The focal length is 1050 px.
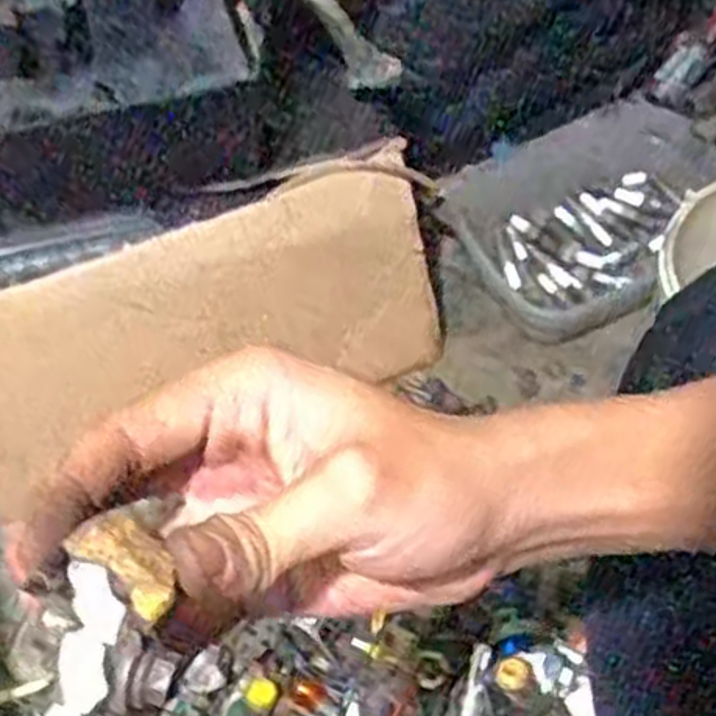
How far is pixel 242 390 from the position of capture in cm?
27.9

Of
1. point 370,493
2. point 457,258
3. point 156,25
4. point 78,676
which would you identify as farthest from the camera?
point 457,258

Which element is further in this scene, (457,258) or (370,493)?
(457,258)

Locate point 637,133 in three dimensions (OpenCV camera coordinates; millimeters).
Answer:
(265, -205, 1052)

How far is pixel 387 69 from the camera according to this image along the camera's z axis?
890mm

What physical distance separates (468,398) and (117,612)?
2.279ft

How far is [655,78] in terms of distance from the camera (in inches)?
41.63

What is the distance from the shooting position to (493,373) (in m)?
0.930

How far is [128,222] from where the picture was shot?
2.772ft

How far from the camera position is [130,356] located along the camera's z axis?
2.700ft

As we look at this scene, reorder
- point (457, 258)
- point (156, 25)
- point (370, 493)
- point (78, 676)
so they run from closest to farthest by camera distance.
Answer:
point (78, 676) < point (370, 493) < point (156, 25) < point (457, 258)

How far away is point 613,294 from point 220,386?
0.721m

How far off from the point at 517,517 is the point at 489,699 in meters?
0.486

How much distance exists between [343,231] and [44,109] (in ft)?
0.764

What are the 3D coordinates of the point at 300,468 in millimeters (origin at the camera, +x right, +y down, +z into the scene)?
(-15, 30, 280)

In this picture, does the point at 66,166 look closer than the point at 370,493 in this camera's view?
No

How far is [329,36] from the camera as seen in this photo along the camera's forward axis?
0.848m

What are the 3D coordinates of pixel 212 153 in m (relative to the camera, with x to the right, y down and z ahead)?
(-0.110, -0.150, 0.855)

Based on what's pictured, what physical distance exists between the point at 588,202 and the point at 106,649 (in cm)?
84.3

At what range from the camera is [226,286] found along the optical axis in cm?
84.6

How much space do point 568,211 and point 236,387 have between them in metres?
0.769

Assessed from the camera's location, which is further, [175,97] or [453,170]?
[453,170]

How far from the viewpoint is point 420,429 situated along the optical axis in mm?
281
